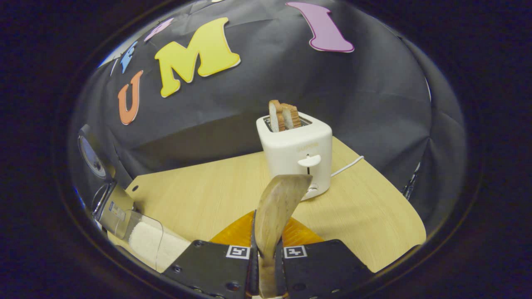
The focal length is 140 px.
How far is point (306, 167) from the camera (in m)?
0.209
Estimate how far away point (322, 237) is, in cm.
17.2
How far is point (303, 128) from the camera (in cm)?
21.0
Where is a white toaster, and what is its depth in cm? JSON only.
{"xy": [296, 148], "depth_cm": 19.1}
